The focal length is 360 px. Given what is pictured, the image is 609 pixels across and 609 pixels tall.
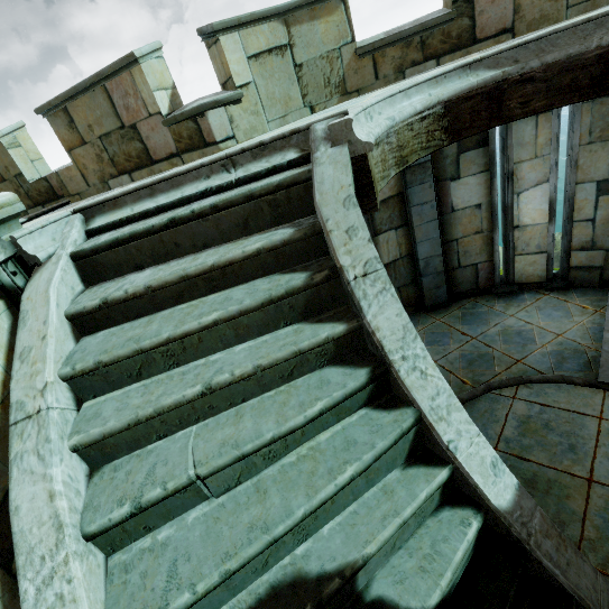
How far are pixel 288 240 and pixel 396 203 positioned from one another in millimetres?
5037

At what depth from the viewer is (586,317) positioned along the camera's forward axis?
6.51 meters

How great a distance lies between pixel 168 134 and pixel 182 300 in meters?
3.80

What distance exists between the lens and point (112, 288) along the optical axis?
269 cm

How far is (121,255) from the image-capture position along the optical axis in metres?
2.84

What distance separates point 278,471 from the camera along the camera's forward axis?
214cm

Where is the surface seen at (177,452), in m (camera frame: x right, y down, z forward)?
(-0.78, 0.92, 2.16)

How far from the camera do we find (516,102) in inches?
148

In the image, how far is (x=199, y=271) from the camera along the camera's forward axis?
8.35 feet

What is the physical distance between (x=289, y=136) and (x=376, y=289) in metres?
1.35

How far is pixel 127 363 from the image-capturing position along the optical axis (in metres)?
2.41

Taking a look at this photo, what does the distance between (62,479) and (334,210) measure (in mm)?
2296

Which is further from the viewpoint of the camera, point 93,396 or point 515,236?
point 515,236

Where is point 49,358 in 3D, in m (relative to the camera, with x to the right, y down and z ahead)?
(-1.68, 0.36, 2.30)

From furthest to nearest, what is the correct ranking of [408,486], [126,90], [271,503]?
[126,90]
[408,486]
[271,503]

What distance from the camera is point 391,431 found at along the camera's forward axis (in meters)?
2.15

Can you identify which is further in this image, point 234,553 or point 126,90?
point 126,90

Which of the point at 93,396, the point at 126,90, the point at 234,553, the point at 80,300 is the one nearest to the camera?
the point at 234,553

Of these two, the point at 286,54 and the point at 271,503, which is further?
the point at 286,54

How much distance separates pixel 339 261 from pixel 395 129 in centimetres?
179

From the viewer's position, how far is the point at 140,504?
193cm

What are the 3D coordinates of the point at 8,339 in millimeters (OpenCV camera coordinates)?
(-2183, 259, 2567)

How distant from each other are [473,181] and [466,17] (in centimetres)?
245
